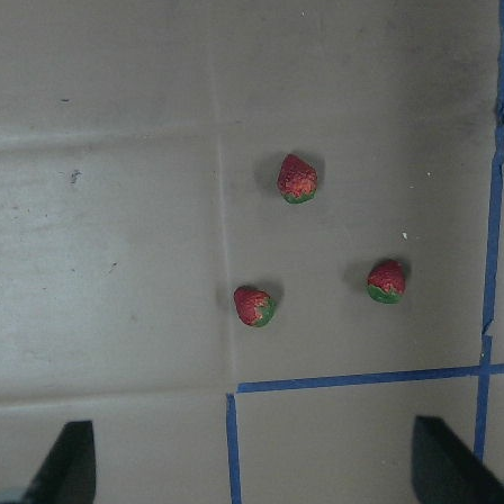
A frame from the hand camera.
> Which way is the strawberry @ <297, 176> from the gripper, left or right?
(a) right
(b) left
(a) right
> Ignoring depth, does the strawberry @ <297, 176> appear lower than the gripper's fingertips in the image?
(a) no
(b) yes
(a) no
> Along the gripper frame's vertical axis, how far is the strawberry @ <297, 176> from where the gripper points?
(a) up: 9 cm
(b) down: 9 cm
(a) up: 9 cm
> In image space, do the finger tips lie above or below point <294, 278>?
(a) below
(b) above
(a) below
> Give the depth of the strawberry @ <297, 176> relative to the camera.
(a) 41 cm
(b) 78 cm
(a) 41 cm
